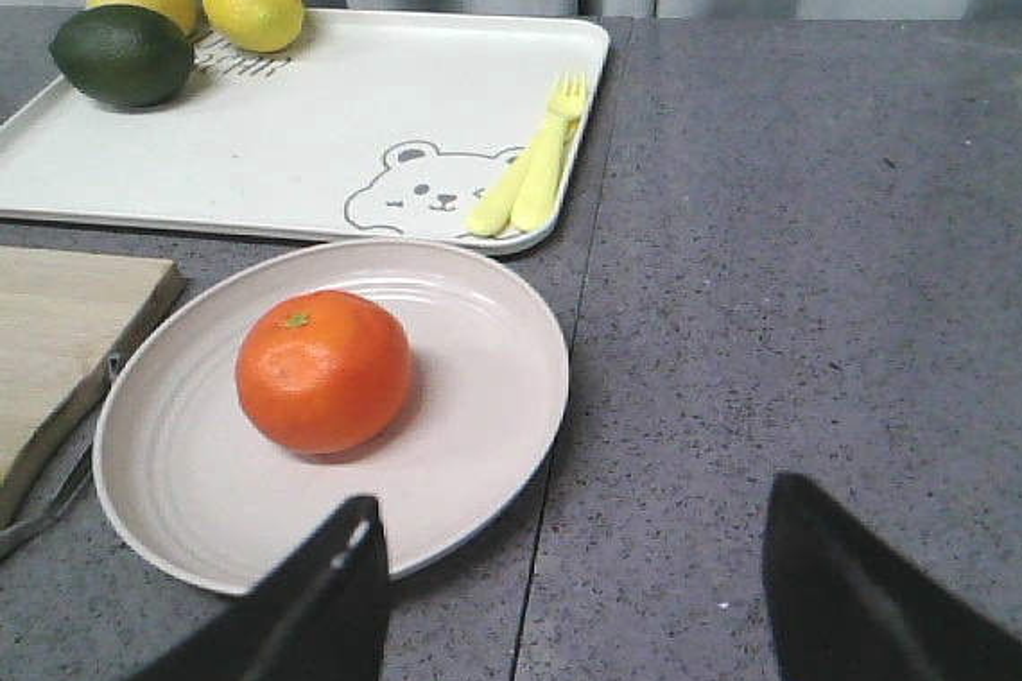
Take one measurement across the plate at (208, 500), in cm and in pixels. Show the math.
True span: about 19.2 cm
Opposite edges: (96, 439), (566, 387)
Span in the image = sqrt((566 - 96)^2 + (439 - 387)^2) = 473 px
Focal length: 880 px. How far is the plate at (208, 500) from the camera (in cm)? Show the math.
Depth = focal length * true span / span in the image = 880 * 19.2 / 473 = 35.7 cm
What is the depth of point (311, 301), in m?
0.370
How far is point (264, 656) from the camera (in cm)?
8.1
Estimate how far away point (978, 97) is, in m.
0.558
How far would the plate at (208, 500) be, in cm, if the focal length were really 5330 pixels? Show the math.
Depth = focal length * true span / span in the image = 5330 * 19.2 / 473 = 216.4 cm
